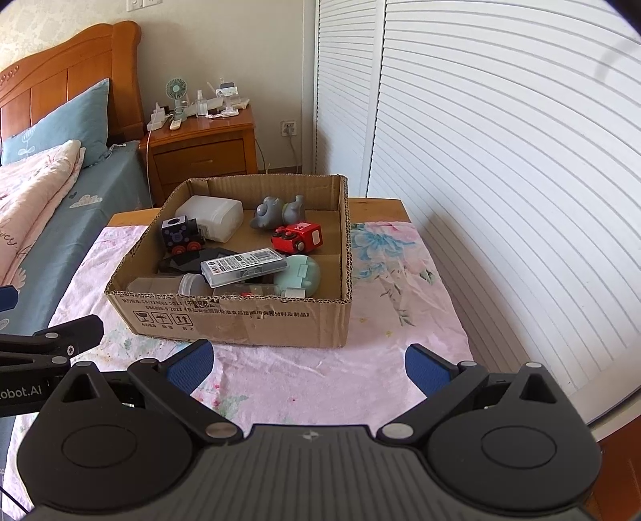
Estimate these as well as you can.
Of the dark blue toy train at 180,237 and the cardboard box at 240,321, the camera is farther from the dark blue toy train.
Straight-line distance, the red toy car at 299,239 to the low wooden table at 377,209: nineteen centimetres.
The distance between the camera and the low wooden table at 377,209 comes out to forty-nine centimetres.
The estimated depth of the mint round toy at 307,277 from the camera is thirty-two centimetres.
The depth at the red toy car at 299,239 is thirty-six centimetres.
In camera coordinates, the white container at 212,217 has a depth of thirty-seven centimetres.
